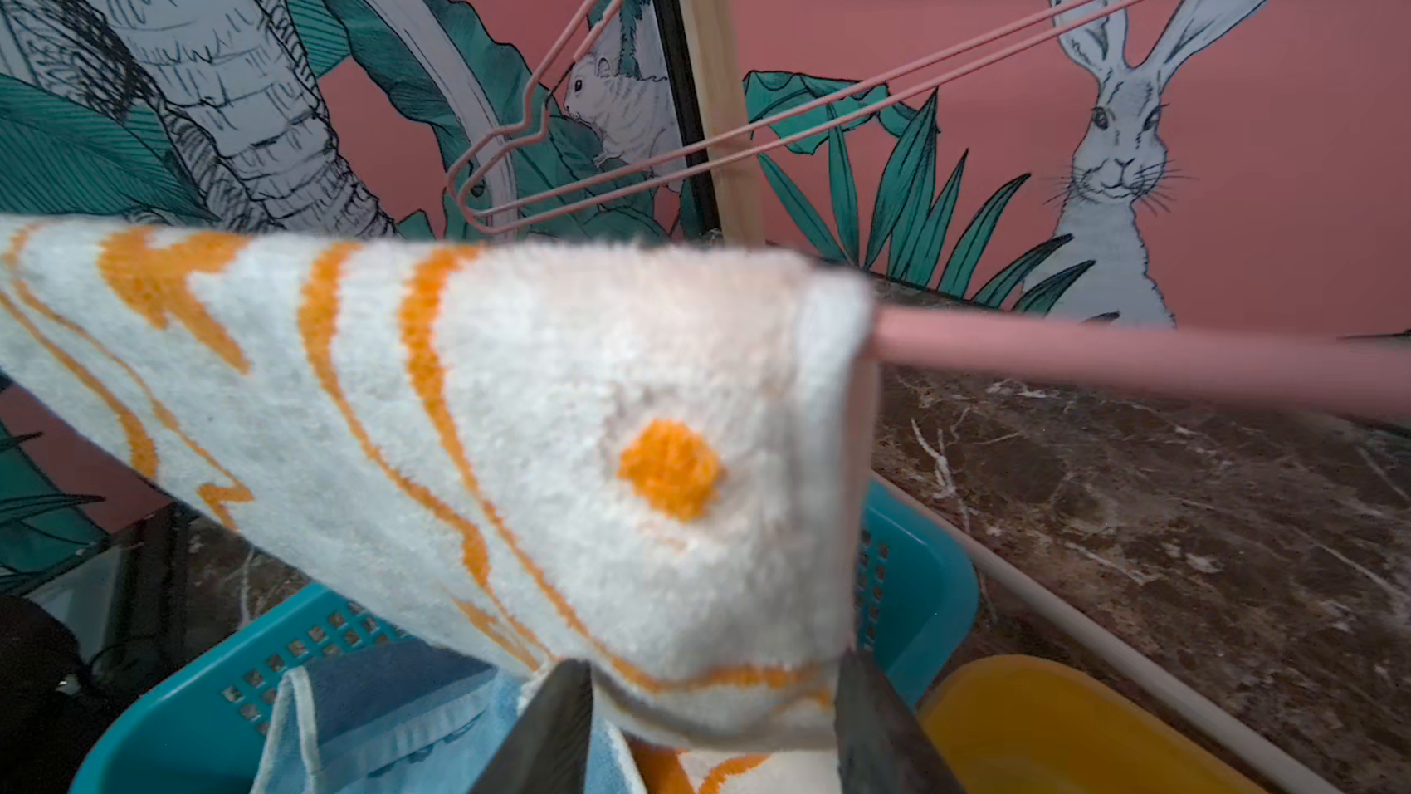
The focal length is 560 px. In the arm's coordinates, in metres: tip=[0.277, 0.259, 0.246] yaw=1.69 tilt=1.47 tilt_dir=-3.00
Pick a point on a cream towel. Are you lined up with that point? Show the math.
Cream towel: pixel (543, 443)
Going straight down, the gripper lands at: (708, 684)
Error right in the image ≈ -0.014 m
Error up in the image ≈ 0.006 m
Image right, in the arm's axes = (cos(yaw), sin(yaw)) = (cos(1.69), sin(1.69)) = (-0.119, 0.993)
Image up, in the arm's axes = (-sin(yaw), cos(yaw)) = (-0.993, -0.119)
Move = error right × image right + error up × image up = -0.014 × (-0.119, 0.993) + 0.006 × (-0.993, -0.119) = (-0.004, -0.015) m
Goal = tip + move = (0.277, 0.259) + (-0.004, -0.015) = (0.273, 0.244) m
Distance to move = √((-0.004)² + (-0.015)²) = 0.016 m
Lined up (within 0.02 m)? 0.016 < 0.02, so yes
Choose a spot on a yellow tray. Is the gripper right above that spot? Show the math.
Yellow tray: pixel (1080, 776)
Going straight down, the gripper lands at: (708, 684)
Error right in the image ≈ 0.133 m
Error up in the image ≈ 0.068 m (measured in the arm's xy plane; from this camera angle, the point appears below the landing spot)
Image right, in the arm's axes = (cos(yaw), sin(yaw)) = (cos(1.69), sin(1.69)) = (-0.119, 0.993)
Image up, in the arm's axes = (-sin(yaw), cos(yaw)) = (-0.993, -0.119)
Move = error right × image right + error up × image up = 0.133 × (-0.119, 0.993) + 0.068 × (-0.993, -0.119) = (-0.083, 0.124) m
Goal = tip + move = (0.277, 0.259) + (-0.083, 0.124) = (0.194, 0.383) m
Distance to move = √((-0.083)² + 0.124²) = 0.149 m
Lined up (within 0.02 m)? 0.149 ≥ 0.02, so no
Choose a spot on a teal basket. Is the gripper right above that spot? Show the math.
Teal basket: pixel (161, 786)
Going straight down, the gripper lands at: (708, 684)
Error right in the image ≈ -0.290 m
Error up in the image ≈ 0.067 m (measured in the arm's xy plane; from this camera angle, the point appears below the landing spot)
Image right, in the arm's axes = (cos(yaw), sin(yaw)) = (cos(1.69), sin(1.69)) = (-0.119, 0.993)
Image up, in the arm's axes = (-sin(yaw), cos(yaw)) = (-0.993, -0.119)
Move = error right × image right + error up × image up = -0.290 × (-0.119, 0.993) + 0.067 × (-0.993, -0.119) = (-0.032, -0.296) m
Goal = tip + move = (0.277, 0.259) + (-0.032, -0.296) = (0.245, -0.037) m
Distance to move = √((-0.032)² + (-0.296)²) = 0.298 m
Lined up (within 0.02 m)? 0.298 ≥ 0.02, so no
